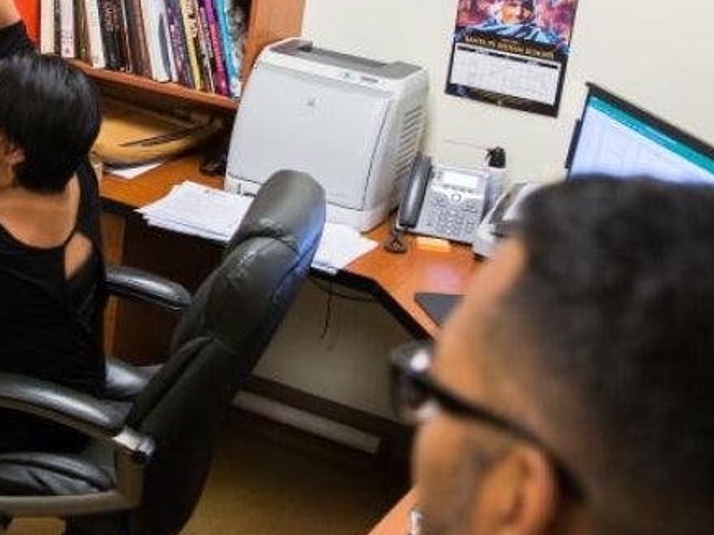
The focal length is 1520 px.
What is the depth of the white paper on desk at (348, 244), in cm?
330.1
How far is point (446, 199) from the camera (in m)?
3.473
